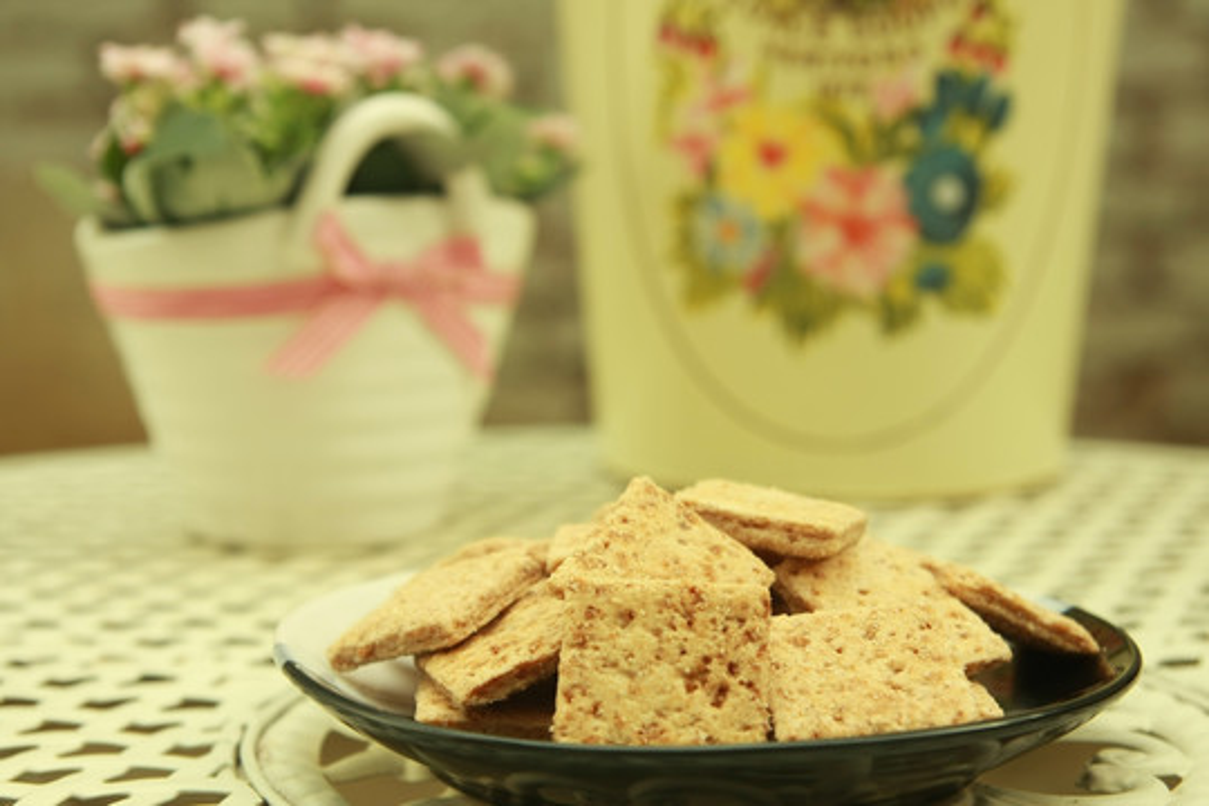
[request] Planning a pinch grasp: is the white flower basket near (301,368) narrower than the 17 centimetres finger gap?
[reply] yes
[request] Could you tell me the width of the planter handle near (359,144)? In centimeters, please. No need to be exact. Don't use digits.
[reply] four centimetres
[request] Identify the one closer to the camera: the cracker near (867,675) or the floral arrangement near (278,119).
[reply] the cracker
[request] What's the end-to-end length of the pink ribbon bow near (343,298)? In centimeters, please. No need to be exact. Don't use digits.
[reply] eleven centimetres
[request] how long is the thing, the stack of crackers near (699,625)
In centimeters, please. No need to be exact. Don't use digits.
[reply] fourteen centimetres
